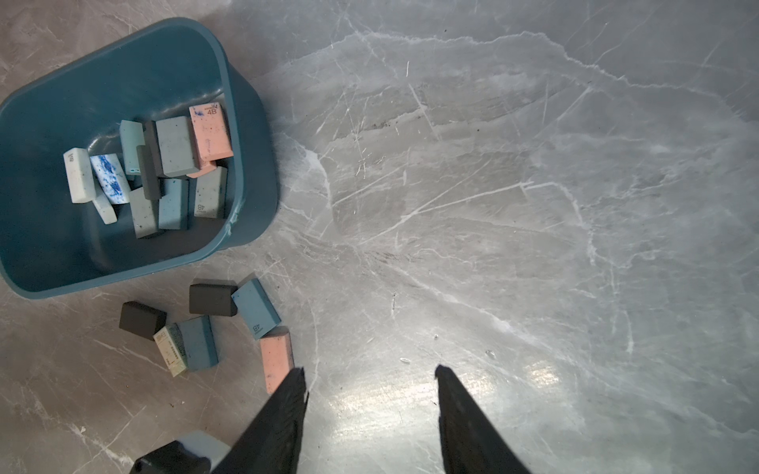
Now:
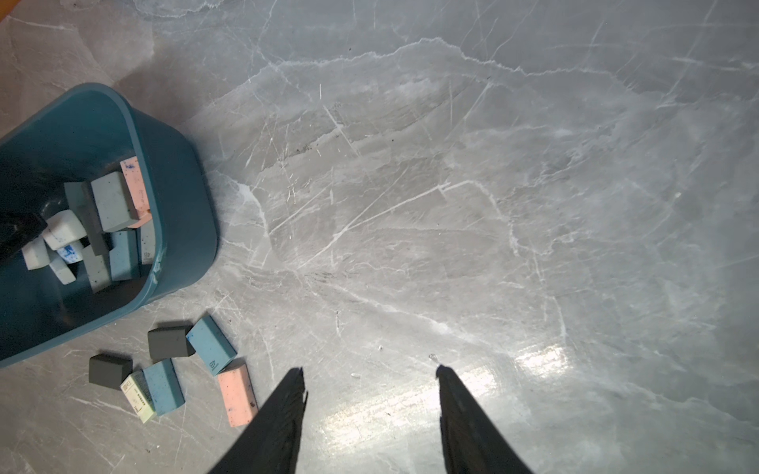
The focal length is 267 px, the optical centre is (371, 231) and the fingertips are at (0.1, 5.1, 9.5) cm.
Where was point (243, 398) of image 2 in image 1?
[285, 366]
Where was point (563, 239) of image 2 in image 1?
[644, 256]
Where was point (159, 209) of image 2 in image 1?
[242, 159]
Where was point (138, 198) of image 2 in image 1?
[205, 147]
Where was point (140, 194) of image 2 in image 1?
[207, 144]
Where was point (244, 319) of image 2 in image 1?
[293, 288]
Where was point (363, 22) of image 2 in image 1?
[464, 5]
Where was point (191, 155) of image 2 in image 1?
[261, 112]
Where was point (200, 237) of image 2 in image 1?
[262, 197]
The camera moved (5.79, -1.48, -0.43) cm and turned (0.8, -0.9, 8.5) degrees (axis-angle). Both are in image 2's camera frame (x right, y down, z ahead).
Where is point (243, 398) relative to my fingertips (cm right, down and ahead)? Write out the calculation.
In image 1: (285, 366)
Lens distortion: small
With the camera's turn undone = (285, 366) rotated by (-0.8, 0.9, -8.5) degrees = (310, 381)
Disparity in x = 310 - 243 = 67 px
Pixels from centre = 310 - 371 = -61 px
Depth = (focal length · move right - pixels from centre · move ahead) / disparity = (267 · 5.79 - (-61) · (-0.43)) / 67 = (1545.93 - 26.23) / 67 = 1519.7 / 67 = 22.7 cm
Right of the camera ≈ -10.9 cm
Down from the camera ≈ 13.3 cm
Offset = (right, down, depth) - fingertips = (-10.9, 13.3, 22.7) - (0.1, 5.1, 9.5) = (-11.0, 8.2, 13.2) cm
Would closing now pinch that exact spot? no
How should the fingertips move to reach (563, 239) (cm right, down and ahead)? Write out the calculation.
In image 1: (644, 256)
Lens distortion: small
With the camera's turn undone = (644, 256) rotated by (-0.8, 0.9, -8.5) degrees = (654, 219)
Disparity in x = 654 - 563 = 91 px
Pixels from centre = 654 - 371 = 283 px
Depth = (focal length · move right - pixels from centre · move ahead) / disparity = (267 · 5.79 - 283 · (-0.43)) / 91 = (1545.93 - (-121.69)) / 91 = 1667.62 / 91 = 18.3 cm
Right of the camera = (x - centre x) · depth / focal length = (563 - 371) · 18.3 / 267 = 13.2 cm
Down from the camera = (y - centre y) · depth / focal length = (239 - 231) · 18.3 / 267 = 0.5 cm
Offset = (right, down, depth) - fingertips = (13.2, 0.5, 18.3) - (0.1, 5.1, 9.5) = (13.1, -4.6, 8.8) cm
Would closing now pinch that exact spot? no
